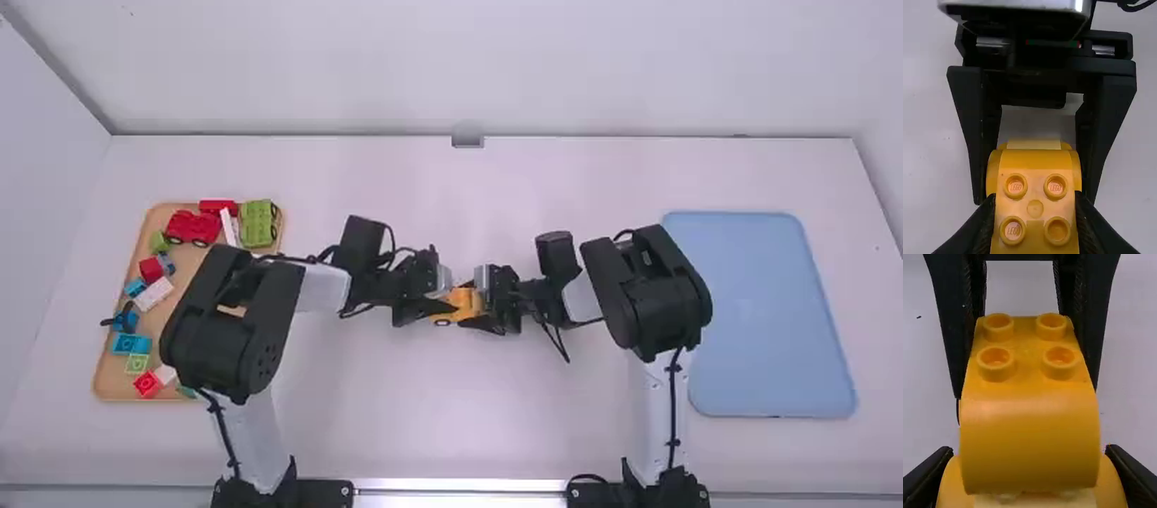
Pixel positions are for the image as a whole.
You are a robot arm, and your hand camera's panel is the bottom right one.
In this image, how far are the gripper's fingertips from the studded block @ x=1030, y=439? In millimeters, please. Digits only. 38
